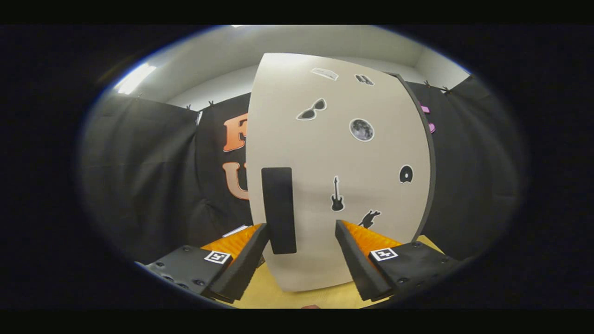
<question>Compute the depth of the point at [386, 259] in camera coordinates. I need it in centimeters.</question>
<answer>6.6 cm</answer>
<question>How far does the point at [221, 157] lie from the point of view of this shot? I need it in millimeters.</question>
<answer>858 mm</answer>
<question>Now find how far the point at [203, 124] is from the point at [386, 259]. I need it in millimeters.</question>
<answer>1230 mm</answer>
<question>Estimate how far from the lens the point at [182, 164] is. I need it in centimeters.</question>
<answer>83.6 cm</answer>
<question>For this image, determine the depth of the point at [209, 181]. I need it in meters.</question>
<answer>0.883 m</answer>
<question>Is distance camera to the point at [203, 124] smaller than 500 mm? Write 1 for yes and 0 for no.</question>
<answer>0</answer>
